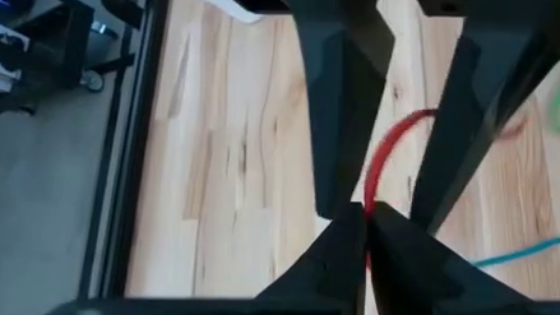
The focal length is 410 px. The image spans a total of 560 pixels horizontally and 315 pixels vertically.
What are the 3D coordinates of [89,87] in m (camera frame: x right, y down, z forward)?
(-0.923, -0.347, 2.151)

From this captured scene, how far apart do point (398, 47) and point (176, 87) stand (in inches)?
10.45

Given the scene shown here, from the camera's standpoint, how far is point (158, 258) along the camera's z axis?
1.425 ft

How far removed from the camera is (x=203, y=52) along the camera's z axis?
18.84 inches

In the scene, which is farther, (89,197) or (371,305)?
(89,197)

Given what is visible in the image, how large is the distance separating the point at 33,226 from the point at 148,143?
2.067 metres

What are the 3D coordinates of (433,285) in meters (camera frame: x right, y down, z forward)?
(0.024, 0.020, 0.063)

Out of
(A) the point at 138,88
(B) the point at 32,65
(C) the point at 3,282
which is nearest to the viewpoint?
(A) the point at 138,88

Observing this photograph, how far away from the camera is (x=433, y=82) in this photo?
309 mm

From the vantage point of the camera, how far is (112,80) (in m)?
2.156

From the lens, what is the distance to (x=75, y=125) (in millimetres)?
2238

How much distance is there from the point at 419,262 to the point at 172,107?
444mm

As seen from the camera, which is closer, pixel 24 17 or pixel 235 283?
pixel 235 283

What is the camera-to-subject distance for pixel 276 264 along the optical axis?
1.156ft

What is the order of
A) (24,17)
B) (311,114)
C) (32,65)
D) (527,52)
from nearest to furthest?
(527,52)
(311,114)
(32,65)
(24,17)

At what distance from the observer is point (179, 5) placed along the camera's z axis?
20.89 inches

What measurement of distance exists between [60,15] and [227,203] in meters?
2.174

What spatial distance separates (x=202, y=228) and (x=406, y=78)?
23.6cm

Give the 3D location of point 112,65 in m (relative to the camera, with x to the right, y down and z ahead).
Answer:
(-0.831, -0.465, 2.190)

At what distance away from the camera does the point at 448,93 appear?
95 mm

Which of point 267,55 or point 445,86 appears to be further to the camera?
point 267,55

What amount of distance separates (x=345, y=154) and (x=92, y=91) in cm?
230.5

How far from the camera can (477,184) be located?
0.272 metres
